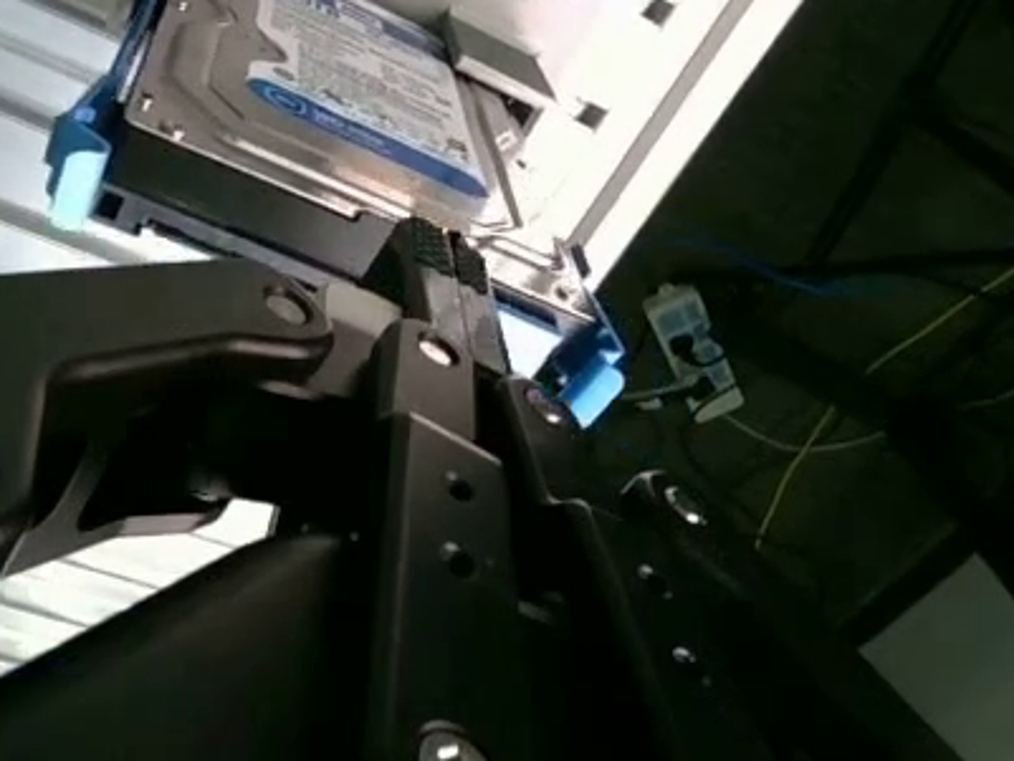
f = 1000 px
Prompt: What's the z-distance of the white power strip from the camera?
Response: Around 136.9 centimetres.

